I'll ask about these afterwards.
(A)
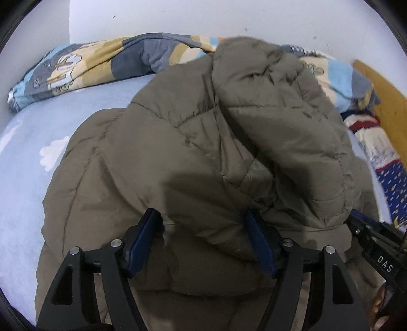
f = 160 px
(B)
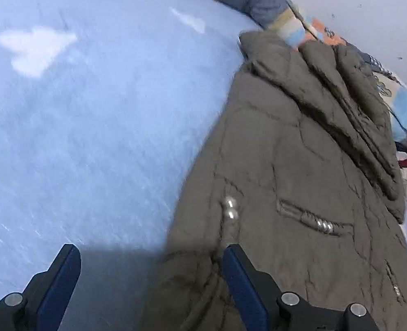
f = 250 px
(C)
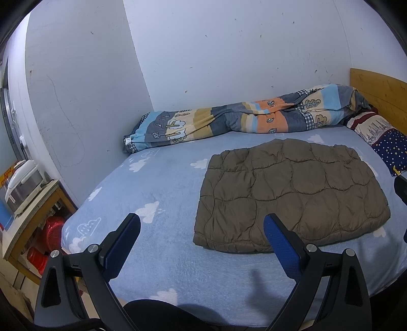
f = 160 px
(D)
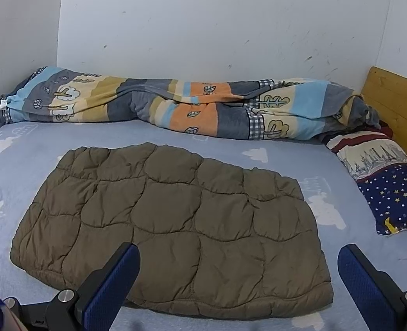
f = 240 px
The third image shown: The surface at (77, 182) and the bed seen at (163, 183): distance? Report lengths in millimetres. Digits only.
501
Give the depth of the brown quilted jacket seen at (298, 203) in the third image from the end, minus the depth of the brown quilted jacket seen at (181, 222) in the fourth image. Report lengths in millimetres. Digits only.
-114
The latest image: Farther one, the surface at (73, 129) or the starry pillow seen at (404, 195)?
surface at (73, 129)
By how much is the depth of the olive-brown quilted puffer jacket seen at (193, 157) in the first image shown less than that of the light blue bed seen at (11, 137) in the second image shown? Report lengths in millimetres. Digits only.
48
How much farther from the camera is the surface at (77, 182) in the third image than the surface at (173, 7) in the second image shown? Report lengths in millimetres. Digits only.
205
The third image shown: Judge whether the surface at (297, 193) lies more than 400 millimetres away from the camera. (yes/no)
No.
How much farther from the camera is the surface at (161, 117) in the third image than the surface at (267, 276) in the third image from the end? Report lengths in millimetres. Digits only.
989
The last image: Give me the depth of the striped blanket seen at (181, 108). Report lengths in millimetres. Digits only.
870
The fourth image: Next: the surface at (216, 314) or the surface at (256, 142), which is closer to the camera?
surface at (216, 314)
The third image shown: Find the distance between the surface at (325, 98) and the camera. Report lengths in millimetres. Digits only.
641
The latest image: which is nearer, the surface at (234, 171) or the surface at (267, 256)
surface at (267, 256)
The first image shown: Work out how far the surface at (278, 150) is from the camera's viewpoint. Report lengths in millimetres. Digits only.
86
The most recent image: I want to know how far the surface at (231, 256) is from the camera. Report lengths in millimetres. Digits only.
315
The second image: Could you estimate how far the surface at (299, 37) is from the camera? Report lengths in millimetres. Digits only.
626
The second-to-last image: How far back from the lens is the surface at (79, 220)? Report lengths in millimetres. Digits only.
486
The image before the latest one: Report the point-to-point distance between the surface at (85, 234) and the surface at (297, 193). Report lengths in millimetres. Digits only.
672
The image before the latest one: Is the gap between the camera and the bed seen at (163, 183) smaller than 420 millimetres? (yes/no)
No.
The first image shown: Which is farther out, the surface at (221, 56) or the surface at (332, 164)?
surface at (221, 56)
